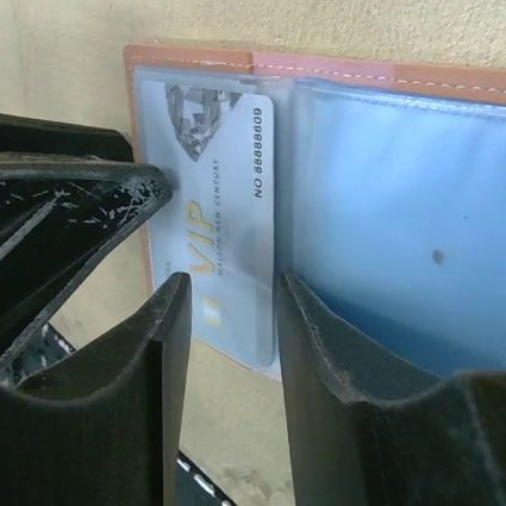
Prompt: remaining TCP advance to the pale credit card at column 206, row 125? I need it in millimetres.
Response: 35

